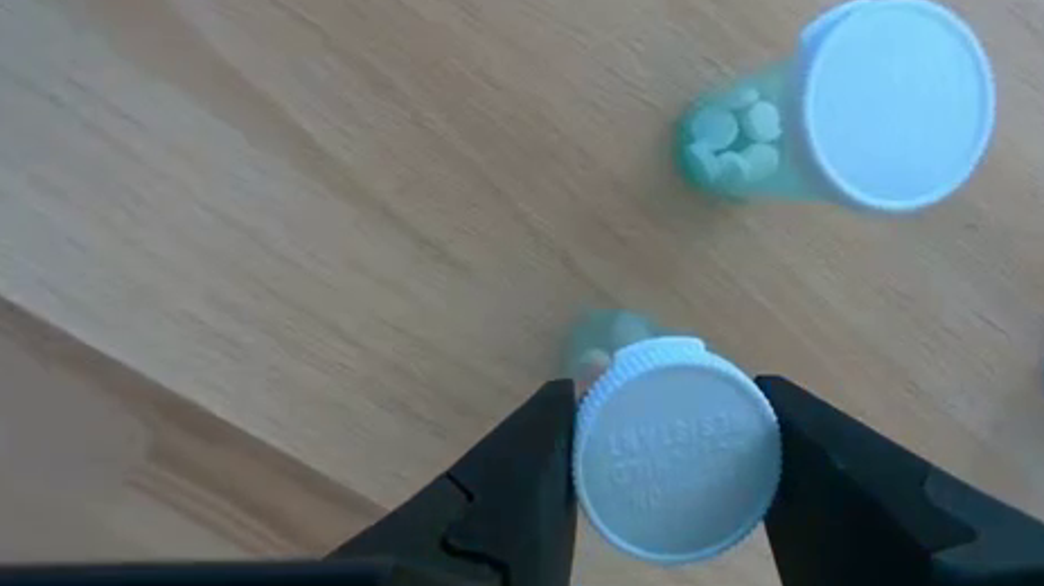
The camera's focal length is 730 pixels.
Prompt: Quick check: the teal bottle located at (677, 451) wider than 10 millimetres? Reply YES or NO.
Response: YES

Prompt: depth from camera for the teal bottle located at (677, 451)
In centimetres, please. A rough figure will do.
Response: 9 centimetres

